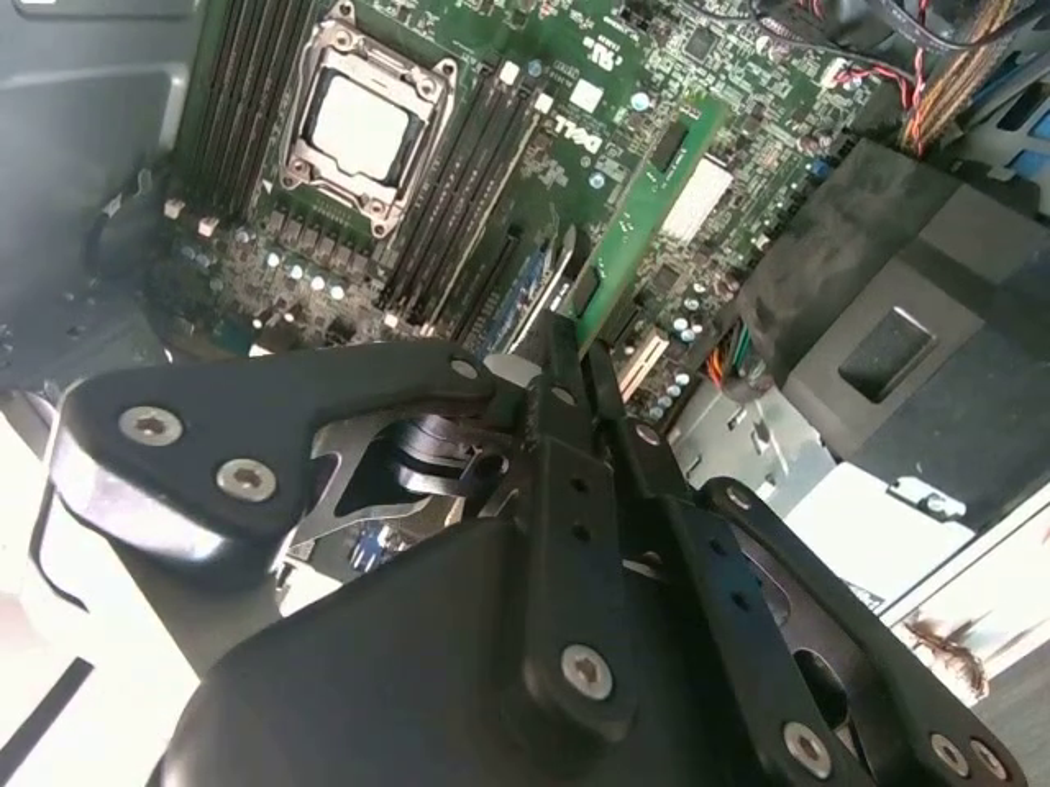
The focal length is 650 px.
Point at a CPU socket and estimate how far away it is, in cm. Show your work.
Location: (373, 110)
Endpoints: (321, 192), (396, 52)
Size in pixels = √((396 − 321)² + (192 − 52)²) = 159 px
Physical size ≈ 8.4 cm
Distance = focal length × physical size ÷ size in pixels = 650 × 8.4 ÷ 159 = 34.3 cm
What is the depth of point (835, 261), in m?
0.267
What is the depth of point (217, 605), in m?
0.072
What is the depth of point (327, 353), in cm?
10.2
